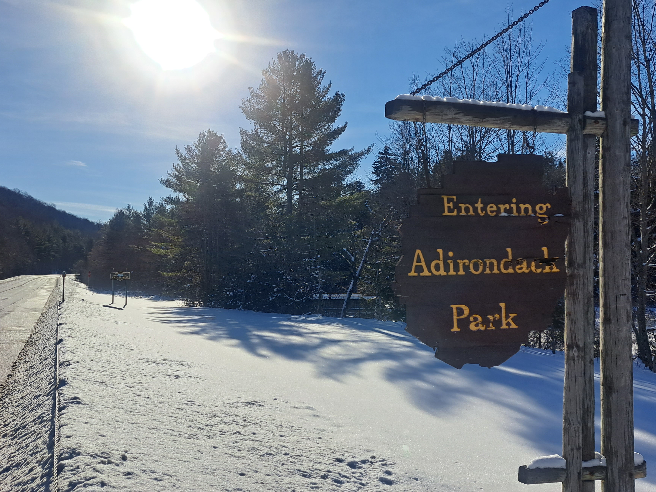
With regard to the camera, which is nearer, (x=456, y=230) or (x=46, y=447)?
(x=456, y=230)

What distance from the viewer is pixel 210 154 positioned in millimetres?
24882

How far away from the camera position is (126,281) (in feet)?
75.1

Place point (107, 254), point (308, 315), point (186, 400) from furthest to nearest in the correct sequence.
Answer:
1. point (107, 254)
2. point (308, 315)
3. point (186, 400)

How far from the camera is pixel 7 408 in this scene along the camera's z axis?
487cm

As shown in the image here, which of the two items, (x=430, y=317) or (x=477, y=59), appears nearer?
(x=430, y=317)

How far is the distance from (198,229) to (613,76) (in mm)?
23908

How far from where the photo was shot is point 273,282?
2126 cm

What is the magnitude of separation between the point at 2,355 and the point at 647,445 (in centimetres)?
1034

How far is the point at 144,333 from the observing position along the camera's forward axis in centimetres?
1069

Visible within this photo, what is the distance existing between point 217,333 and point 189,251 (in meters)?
16.3

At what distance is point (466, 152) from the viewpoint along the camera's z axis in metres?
10.9

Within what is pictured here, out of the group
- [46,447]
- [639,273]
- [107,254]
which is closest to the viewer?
[46,447]

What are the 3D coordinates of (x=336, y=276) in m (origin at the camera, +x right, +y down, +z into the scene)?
(0.36, 1.58, 21.94)

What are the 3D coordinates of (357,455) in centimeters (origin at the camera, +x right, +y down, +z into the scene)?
(27, 207, 425)

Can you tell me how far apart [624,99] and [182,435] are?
4460 mm

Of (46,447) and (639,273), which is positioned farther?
(639,273)

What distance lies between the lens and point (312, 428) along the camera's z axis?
16.0 feet

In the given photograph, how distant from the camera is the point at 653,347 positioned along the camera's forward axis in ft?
42.7

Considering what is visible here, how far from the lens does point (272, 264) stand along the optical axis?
21383 millimetres

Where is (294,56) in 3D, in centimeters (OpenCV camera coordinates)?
(-181, -984, 2208)

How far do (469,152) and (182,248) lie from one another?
67.7 feet

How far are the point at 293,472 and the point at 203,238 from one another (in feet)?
73.3
